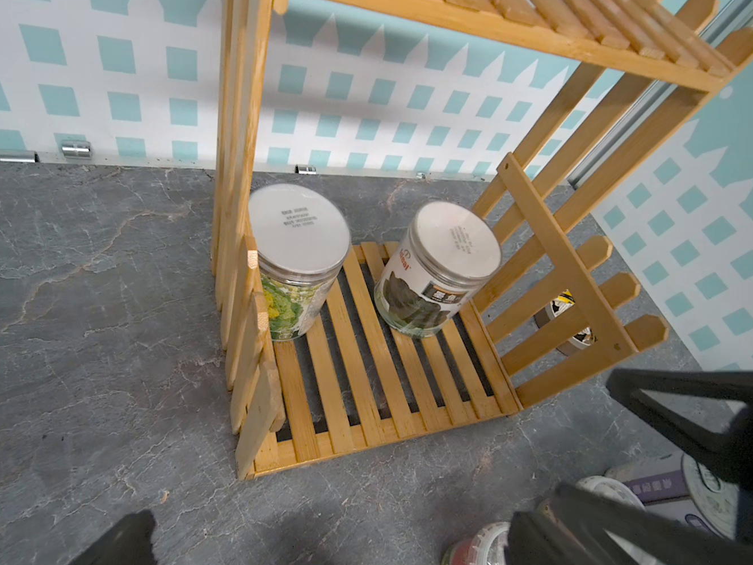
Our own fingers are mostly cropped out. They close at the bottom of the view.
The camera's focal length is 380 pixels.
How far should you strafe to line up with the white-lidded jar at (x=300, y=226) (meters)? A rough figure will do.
0.02 to the left

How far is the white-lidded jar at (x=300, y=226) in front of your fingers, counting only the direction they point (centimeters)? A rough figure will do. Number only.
23

